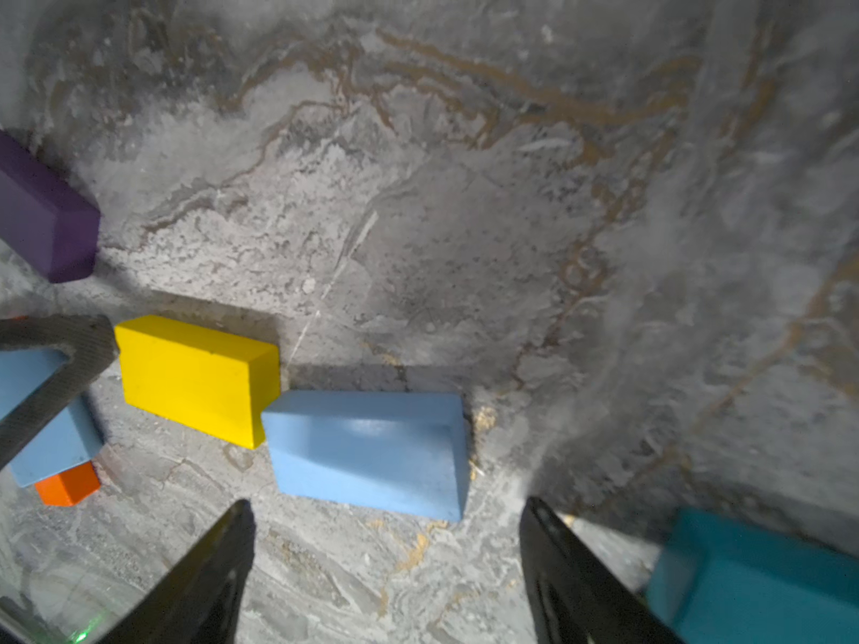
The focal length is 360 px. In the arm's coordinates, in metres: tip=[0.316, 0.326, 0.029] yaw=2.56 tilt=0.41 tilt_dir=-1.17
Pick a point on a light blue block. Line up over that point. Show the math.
Light blue block: at (365, 446)
Spot straight below the gripper: (401, 508)
Offset right in the picture ≈ -0.010 m
Offset up in the picture ≈ 0.016 m
Picture right, in the arm's axes = (cos(yaw), sin(yaw)) = (cos(2.56), sin(2.56)) = (-0.836, 0.549)
Picture up, in the arm's axes = (-sin(yaw), cos(yaw)) = (-0.549, -0.836)
Move = offset right · picture right + offset up · picture up = -0.010 · (-0.836, 0.549) + 0.016 · (-0.549, -0.836) = (0.000, -0.019) m
Goal = tip + move = (0.316, 0.326) + (0.000, -0.019) = (0.316, 0.307) m
Distance to move = √(0.000² + (-0.019)²) = 0.019 m
Already lined up (within 0.02 m)? 0.019 < 0.02, so yes
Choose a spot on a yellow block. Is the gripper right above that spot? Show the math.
Yellow block: at (197, 379)
Spot straight below the gripper: (401, 508)
Offset right in the picture ≈ -0.070 m
Offset up in the picture ≈ 0.025 m
Picture right, in the arm's axes = (cos(yaw), sin(yaw)) = (cos(2.56), sin(2.56)) = (-0.836, 0.549)
Picture up, in the arm's axes = (-sin(yaw), cos(yaw)) = (-0.549, -0.836)
Move = offset right · picture right + offset up · picture up = -0.070 · (-0.836, 0.549) + 0.025 · (-0.549, -0.836) = (0.045, -0.059) m
Goal = tip + move = (0.316, 0.326) + (0.045, -0.059) = (0.361, 0.267) m
Distance to move = √(0.045² + (-0.059)²) = 0.074 m
Lined up (within 0.02 m)? 0.074 ≥ 0.02, so no
